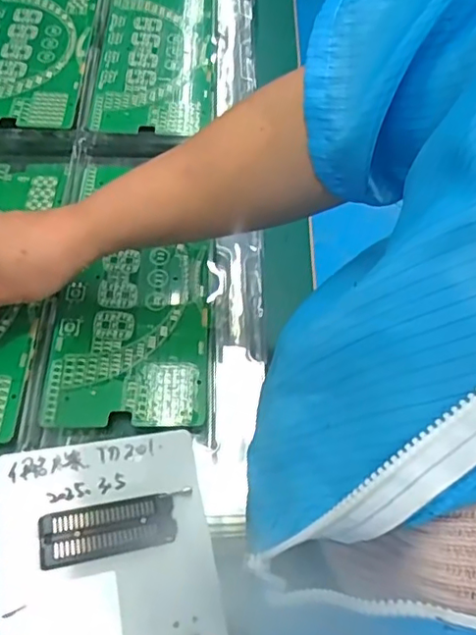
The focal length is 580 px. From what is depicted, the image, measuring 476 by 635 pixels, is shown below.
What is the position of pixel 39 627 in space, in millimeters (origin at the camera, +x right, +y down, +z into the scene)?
(-91, 141, 289)

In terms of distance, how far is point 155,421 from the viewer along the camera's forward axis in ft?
1.368

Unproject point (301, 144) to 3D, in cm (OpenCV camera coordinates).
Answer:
(3.7, -10.2, 32.6)

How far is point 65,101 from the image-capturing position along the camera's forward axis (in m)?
0.540

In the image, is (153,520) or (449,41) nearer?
(449,41)

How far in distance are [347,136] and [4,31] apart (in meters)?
0.451

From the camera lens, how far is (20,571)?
0.297 meters

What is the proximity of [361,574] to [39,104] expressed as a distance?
1.603 feet

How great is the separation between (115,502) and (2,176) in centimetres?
33.9

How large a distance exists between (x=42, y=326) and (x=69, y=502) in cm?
16.9

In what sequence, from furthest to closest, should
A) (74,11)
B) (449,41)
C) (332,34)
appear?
(74,11) → (332,34) → (449,41)

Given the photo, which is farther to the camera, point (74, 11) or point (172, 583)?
point (74, 11)

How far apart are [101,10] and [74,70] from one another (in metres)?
0.096

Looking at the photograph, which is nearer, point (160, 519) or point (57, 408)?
point (160, 519)

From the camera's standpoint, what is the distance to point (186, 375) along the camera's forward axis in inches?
17.03

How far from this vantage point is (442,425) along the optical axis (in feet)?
0.620

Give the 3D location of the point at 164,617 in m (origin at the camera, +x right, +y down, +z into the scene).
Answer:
(-0.036, 0.147, 0.308)

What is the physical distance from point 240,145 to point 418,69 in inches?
4.40

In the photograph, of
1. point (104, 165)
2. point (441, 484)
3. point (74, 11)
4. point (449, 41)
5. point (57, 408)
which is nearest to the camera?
point (441, 484)

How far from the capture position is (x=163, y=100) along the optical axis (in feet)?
1.792

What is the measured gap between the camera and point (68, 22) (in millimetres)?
587

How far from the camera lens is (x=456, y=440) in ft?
0.610

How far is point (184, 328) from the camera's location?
454mm
